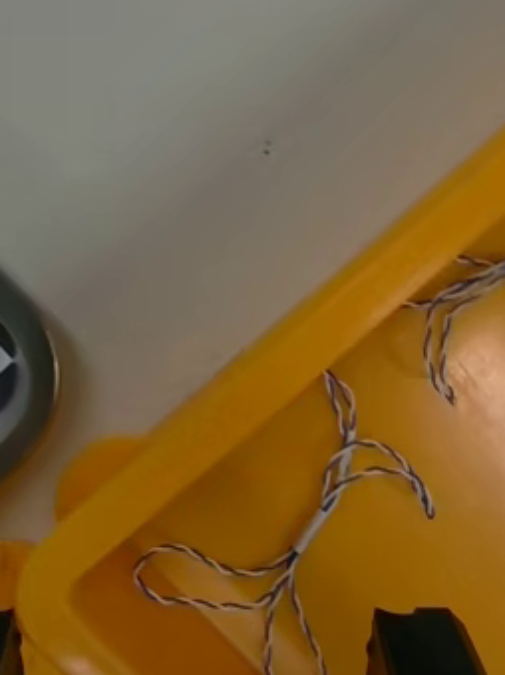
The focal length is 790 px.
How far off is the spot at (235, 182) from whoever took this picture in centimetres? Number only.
27.9
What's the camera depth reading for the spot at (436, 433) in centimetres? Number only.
31.5
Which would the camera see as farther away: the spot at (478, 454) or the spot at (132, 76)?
spot at (478, 454)
